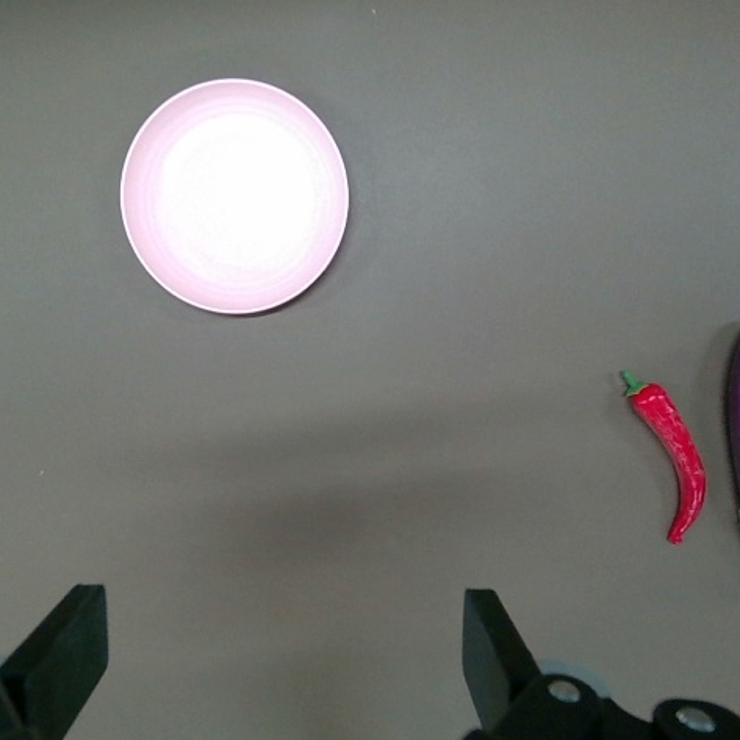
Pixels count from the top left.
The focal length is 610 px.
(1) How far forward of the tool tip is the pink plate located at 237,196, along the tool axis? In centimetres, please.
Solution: 39 cm
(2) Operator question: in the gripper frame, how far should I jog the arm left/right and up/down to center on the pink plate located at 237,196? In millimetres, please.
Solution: 69 mm left, 184 mm up
